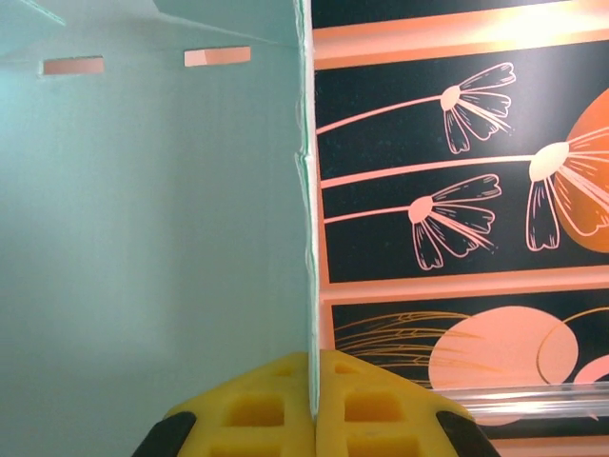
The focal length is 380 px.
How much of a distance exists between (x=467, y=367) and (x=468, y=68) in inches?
19.67

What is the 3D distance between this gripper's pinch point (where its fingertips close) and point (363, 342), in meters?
0.58

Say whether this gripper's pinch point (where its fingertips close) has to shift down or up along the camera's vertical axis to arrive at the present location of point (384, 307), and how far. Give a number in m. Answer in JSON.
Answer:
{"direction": "down", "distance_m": 0.086}

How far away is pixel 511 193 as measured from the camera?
50.9cm

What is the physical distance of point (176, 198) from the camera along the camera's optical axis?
0.13 meters

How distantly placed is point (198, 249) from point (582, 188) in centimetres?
56.0

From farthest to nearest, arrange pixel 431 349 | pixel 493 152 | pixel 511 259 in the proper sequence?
1. pixel 431 349
2. pixel 511 259
3. pixel 493 152

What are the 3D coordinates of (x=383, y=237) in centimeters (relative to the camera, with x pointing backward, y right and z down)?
(-54.6, 11.4, 0.7)

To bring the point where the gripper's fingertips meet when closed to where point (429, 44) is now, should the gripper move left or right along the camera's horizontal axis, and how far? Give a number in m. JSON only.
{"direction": "right", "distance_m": 0.141}

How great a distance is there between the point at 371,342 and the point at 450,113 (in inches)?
15.14

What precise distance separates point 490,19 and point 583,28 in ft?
0.34

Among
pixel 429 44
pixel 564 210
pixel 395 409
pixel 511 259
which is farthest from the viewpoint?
pixel 511 259

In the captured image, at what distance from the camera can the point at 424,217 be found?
0.53 meters

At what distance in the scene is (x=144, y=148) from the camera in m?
0.13

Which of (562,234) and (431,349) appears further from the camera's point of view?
(431,349)

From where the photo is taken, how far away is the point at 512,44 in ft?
1.39

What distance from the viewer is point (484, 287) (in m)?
0.58

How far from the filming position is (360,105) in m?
0.46

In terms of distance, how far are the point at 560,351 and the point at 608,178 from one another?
0.32 m

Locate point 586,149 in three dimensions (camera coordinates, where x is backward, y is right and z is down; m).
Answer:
(-0.477, 0.362, -0.106)

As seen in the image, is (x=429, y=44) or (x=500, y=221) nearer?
(x=429, y=44)

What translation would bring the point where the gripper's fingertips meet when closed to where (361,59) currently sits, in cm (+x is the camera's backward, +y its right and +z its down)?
(-34.2, 6.4, -23.6)

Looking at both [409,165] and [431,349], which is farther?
[431,349]

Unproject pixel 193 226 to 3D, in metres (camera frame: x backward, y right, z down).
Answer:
(-0.126, -0.037, -0.002)

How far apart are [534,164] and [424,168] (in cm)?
14.2

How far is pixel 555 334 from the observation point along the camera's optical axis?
0.62 m

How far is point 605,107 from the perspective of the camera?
1.482ft
